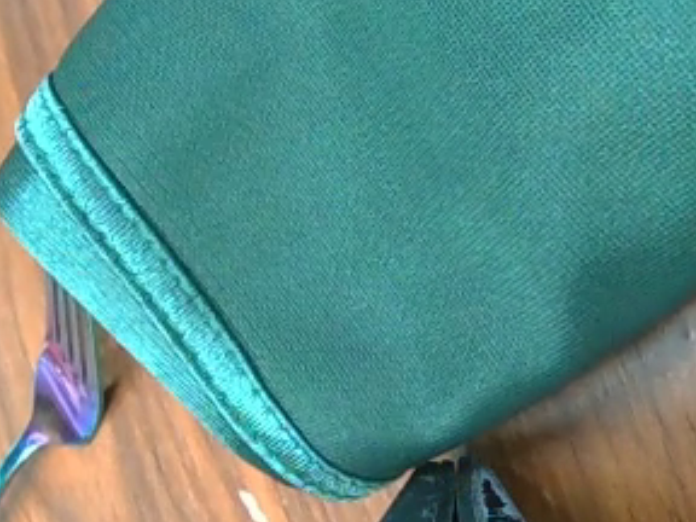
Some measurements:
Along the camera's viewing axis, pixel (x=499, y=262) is 11.8 centimetres out.
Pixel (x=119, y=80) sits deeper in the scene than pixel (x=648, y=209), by 2.9 centimetres.
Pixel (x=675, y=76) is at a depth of 10.1 centimetres.
